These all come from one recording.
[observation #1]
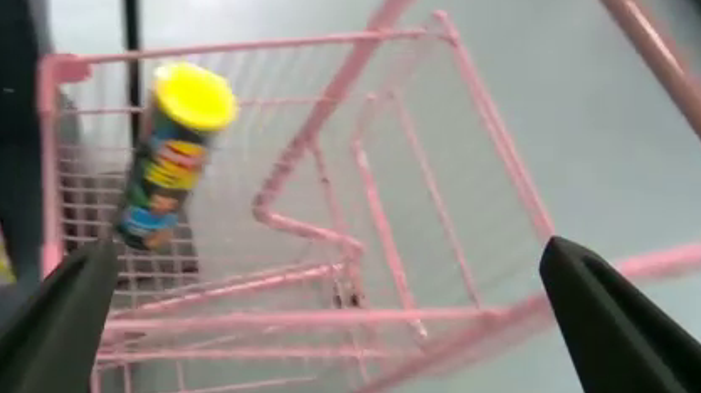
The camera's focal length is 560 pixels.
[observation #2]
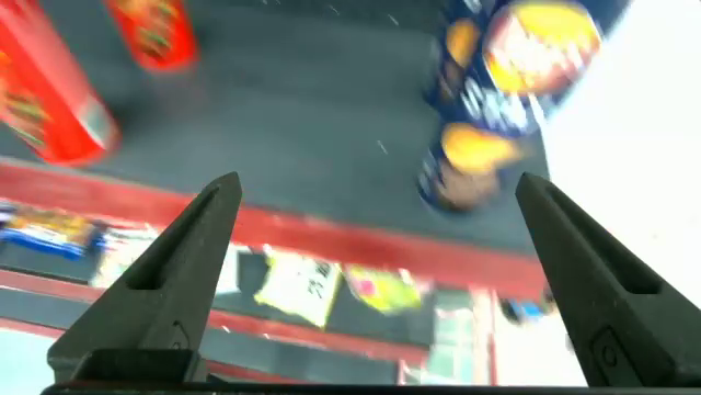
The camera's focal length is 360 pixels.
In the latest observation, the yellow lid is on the right.
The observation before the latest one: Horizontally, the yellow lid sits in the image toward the left.
